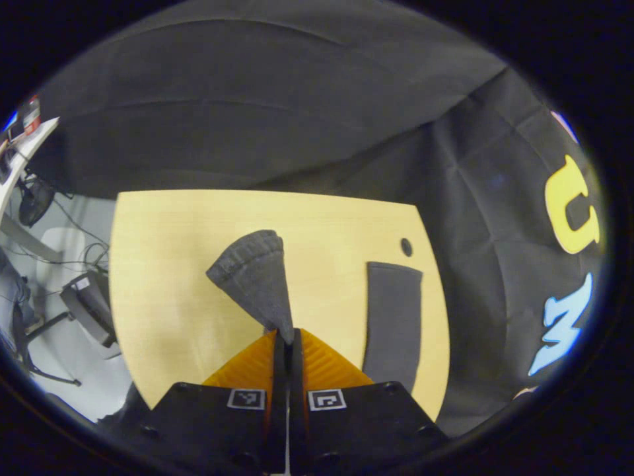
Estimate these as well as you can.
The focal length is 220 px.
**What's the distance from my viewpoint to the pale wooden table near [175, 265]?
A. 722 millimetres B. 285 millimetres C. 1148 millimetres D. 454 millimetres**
B

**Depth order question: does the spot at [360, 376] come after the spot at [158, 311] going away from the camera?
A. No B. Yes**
A

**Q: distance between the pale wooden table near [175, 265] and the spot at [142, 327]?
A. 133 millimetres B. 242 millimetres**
A

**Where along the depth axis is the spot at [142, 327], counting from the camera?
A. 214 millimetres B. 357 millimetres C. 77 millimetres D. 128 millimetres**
A

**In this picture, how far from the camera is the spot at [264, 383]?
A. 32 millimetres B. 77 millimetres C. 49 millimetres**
B

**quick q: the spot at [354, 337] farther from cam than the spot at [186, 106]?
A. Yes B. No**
B

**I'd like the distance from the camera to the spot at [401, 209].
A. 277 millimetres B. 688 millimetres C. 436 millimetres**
B

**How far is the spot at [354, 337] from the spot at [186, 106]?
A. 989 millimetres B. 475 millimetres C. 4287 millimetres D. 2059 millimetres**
A

